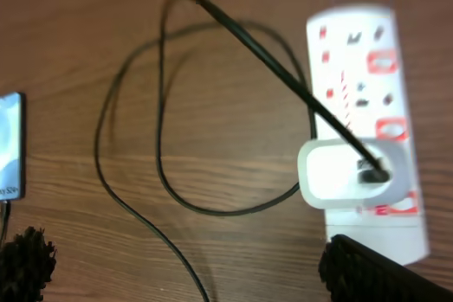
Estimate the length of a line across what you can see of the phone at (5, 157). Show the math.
Physical size ≈ 15.9 cm
Edges: (5, 200), (7, 94)
Apparent size = sqrt((7 - 5)^2 + (200 - 94)^2) = 106 px
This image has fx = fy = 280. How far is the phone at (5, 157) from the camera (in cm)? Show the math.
Depth = focal length * physical size / apparent size = 280 * 15.9 / 106 = 42.0 cm
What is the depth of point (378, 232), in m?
0.20
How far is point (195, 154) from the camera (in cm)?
29.9
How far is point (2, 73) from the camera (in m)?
0.46
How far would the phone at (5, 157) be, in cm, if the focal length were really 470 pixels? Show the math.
Depth = focal length * physical size / apparent size = 470 * 15.9 / 106 = 70.5 cm
